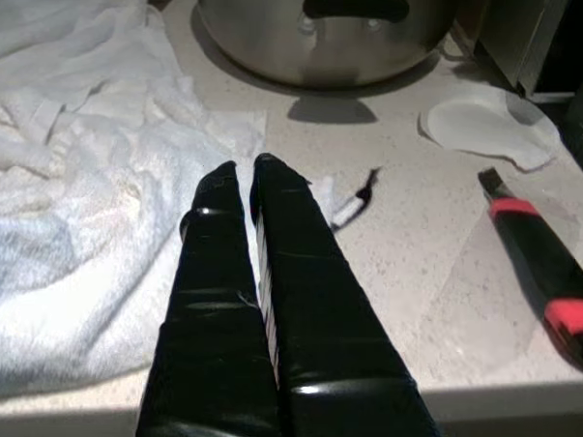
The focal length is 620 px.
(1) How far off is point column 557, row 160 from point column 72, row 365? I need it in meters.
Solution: 0.411 metres.
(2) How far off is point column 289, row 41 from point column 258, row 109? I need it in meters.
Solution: 0.063 metres.
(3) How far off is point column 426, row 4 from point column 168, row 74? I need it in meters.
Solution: 0.231 metres.
